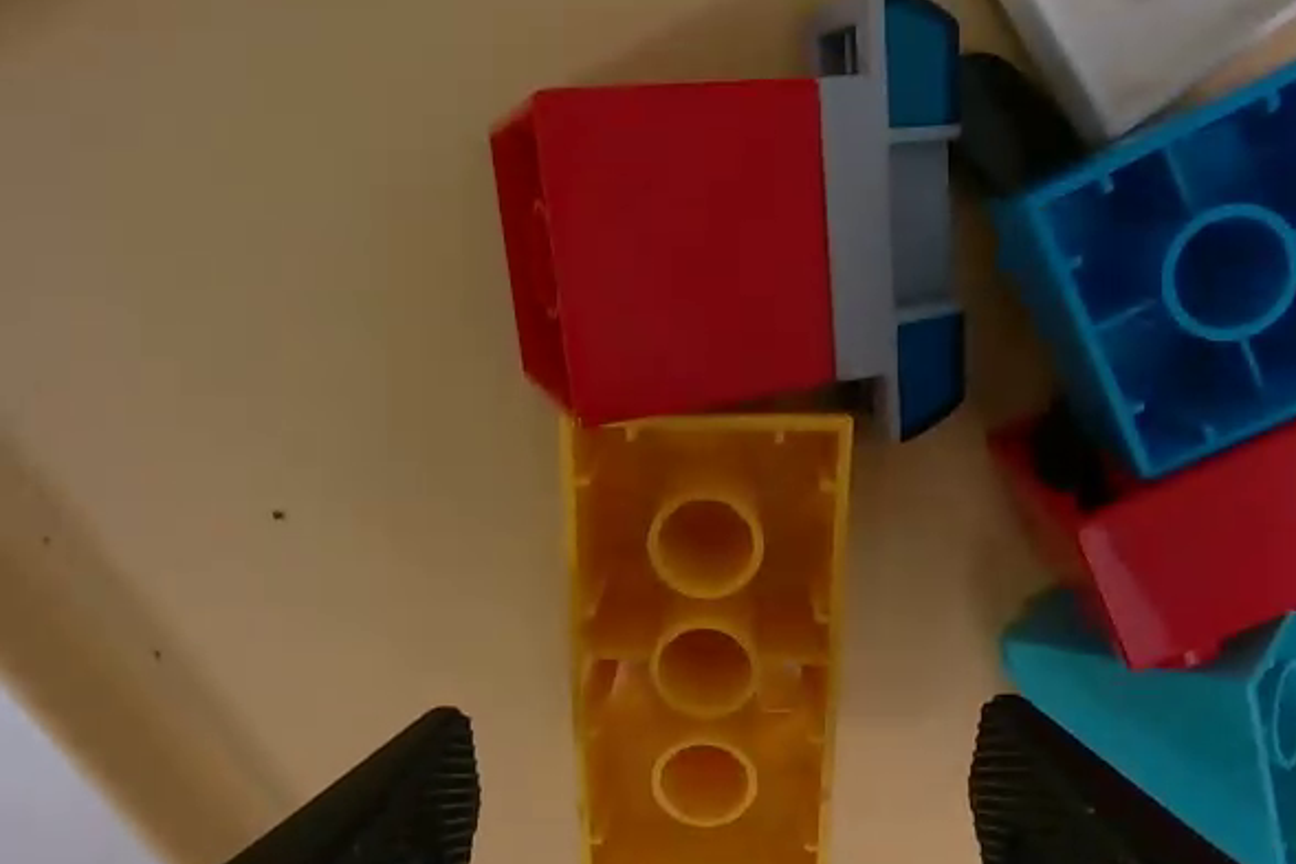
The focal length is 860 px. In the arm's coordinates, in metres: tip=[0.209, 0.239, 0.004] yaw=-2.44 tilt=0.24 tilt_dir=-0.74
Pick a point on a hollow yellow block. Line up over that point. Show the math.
Hollow yellow block: pixel (705, 838)
Going straight down, the gripper lands at: (730, 684)
Offset right in the picture ≈ -0.004 m
Offset up in the picture ≈ -0.026 m
Picture right, in the arm's axes = (cos(yaw), sin(yaw)) = (cos(-2.44), sin(-2.44)) = (-0.764, -0.645)
Picture up, in the arm's axes = (-sin(yaw), cos(yaw)) = (0.645, -0.764)
Move = offset right × picture right + offset up × picture up = -0.004 × (-0.764, -0.645) + (-0.026) × (0.645, -0.764) = (-0.014, 0.022) m
Target = tip + move = (0.209, 0.239) + (-0.014, 0.022) = (0.195, 0.261) m
Length of the move = √((-0.014)² + 0.022²) = 0.026 m
Lined up before the move (within 0.02 m)? 0.026 ≥ 0.02, so no
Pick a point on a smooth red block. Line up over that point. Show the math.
Smooth red block: pixel (687, 245)
Going straight down, the gripper lands at: (730, 684)
Offset right in the picture ≈ -0.004 m
Offset up in the picture ≈ 0.054 m
Picture right, in the arm's axes = (cos(yaw), sin(yaw)) = (cos(-2.44), sin(-2.44)) = (-0.764, -0.645)
Picture up, in the arm's axes = (-sin(yaw), cos(yaw)) = (0.645, -0.764)
Move = offset right × picture right + offset up × picture up = -0.004 × (-0.764, -0.645) + 0.054 × (0.645, -0.764) = (0.038, -0.039) m
Target = tip + move = (0.209, 0.239) + (0.038, -0.039) = (0.247, 0.200) m
Length of the move = √(0.038² + (-0.039)²) = 0.054 m
Lined up before the move (within 0.02 m)? 0.054 ≥ 0.02, so no
